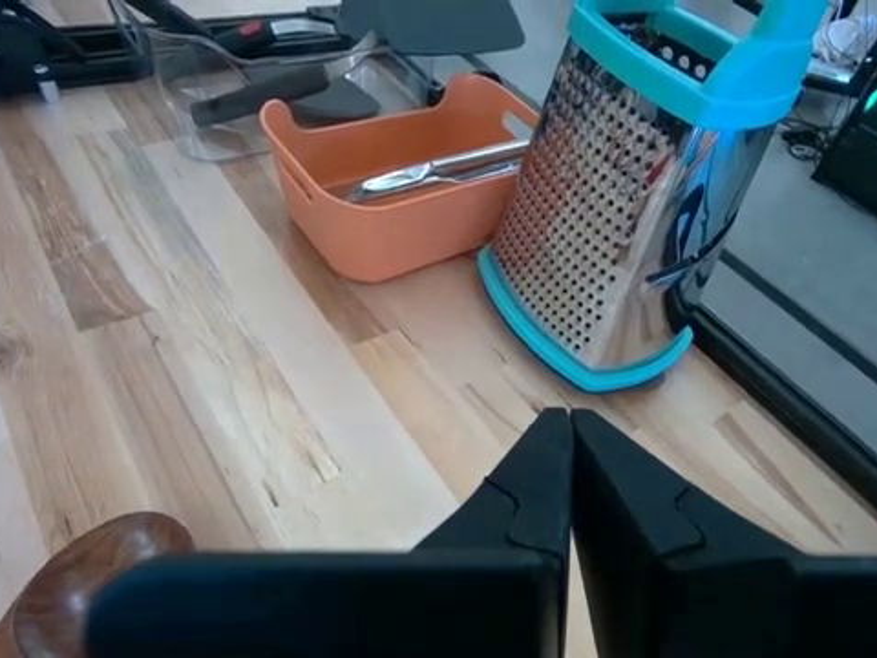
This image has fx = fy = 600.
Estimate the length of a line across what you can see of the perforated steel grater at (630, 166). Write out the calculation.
Physical size ≈ 12.6 cm
Endpoints: (535, 131), (737, 207)
Size in the image = √((737 − 535)² + (207 − 131)²) = 216 px
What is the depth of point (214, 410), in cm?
33.9
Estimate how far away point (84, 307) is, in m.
0.368
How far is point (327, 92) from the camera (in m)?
0.523
